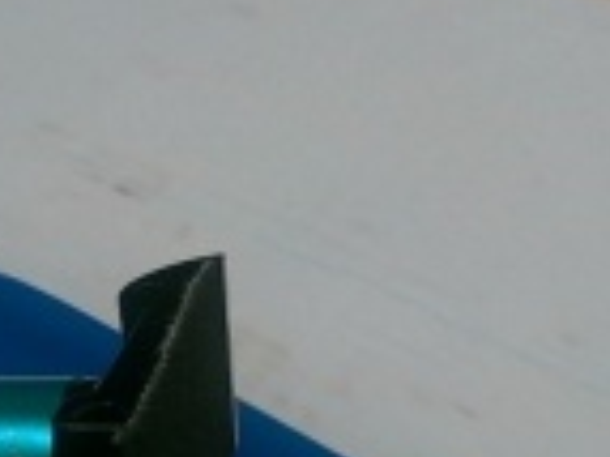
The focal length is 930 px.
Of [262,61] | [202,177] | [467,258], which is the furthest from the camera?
[262,61]

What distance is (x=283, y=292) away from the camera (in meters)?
0.273

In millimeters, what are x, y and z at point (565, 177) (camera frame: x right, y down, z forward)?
(86, -17, 306)

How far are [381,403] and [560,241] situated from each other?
0.276 feet

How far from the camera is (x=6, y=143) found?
0.345 m

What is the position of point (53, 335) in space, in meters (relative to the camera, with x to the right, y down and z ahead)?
(-0.069, 0.030, 0.258)

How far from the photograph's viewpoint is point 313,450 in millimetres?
221

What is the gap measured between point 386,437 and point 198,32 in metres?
0.227

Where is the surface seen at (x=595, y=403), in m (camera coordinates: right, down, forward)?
(0.075, 0.045, 0.231)

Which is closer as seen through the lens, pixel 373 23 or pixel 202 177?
pixel 202 177

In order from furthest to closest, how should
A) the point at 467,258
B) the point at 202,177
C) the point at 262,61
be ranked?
1. the point at 262,61
2. the point at 202,177
3. the point at 467,258

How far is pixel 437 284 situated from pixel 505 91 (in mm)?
108

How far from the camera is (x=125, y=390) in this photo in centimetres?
8.2

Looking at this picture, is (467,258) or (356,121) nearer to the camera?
(467,258)

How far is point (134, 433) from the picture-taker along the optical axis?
0.253 feet

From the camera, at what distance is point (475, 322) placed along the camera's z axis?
0.843 feet

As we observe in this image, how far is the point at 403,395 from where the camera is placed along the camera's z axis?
0.783 ft

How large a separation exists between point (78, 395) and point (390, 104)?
0.275m

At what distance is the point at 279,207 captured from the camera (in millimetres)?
304

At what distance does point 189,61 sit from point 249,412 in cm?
18.9

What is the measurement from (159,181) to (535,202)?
0.125 metres

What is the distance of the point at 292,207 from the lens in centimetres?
30.4
